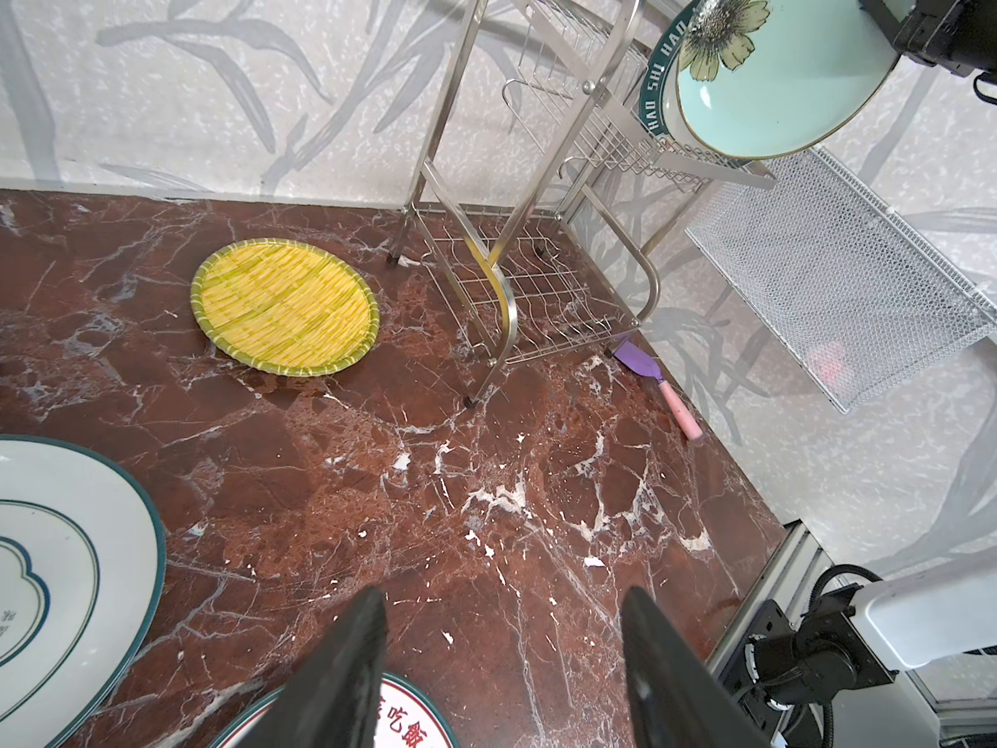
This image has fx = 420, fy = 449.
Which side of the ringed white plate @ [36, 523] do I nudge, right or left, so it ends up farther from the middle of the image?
Right
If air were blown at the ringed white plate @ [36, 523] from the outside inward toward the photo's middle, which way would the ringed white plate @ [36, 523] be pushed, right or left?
Right
